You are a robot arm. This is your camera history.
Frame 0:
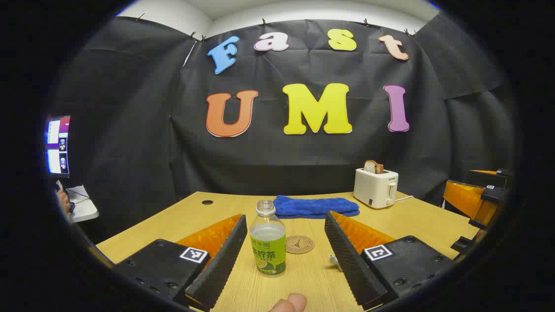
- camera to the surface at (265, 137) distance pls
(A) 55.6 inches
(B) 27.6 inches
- (B)
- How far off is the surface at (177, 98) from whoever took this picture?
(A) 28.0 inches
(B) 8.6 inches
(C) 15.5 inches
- (A)
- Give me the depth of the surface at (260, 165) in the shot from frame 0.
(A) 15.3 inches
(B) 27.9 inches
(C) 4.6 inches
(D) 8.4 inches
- (B)
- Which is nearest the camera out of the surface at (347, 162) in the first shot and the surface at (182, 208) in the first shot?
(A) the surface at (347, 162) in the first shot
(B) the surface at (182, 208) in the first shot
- (B)
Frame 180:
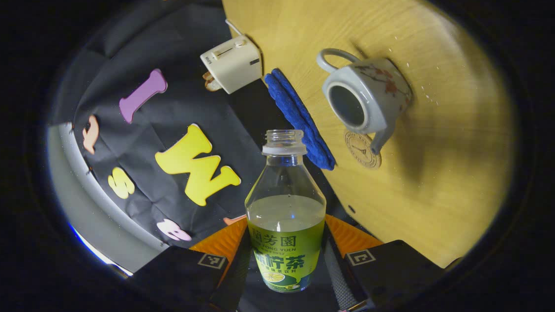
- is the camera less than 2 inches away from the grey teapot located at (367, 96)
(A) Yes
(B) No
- (B)
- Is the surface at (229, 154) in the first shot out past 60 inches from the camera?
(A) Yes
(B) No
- (B)
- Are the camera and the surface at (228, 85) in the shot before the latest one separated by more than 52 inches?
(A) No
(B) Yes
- (A)
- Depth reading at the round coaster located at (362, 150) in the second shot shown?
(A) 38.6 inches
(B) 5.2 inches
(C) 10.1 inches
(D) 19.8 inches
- (C)
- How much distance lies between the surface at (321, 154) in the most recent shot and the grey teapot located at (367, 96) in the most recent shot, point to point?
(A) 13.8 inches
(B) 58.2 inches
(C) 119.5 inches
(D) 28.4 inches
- (A)
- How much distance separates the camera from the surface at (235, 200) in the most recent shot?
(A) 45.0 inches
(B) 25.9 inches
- (B)
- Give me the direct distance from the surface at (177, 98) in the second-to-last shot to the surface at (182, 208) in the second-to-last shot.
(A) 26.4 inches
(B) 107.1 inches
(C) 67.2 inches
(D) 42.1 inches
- (A)
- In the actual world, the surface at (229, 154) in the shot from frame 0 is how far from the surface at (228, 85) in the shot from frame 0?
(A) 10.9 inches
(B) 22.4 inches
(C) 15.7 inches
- (C)
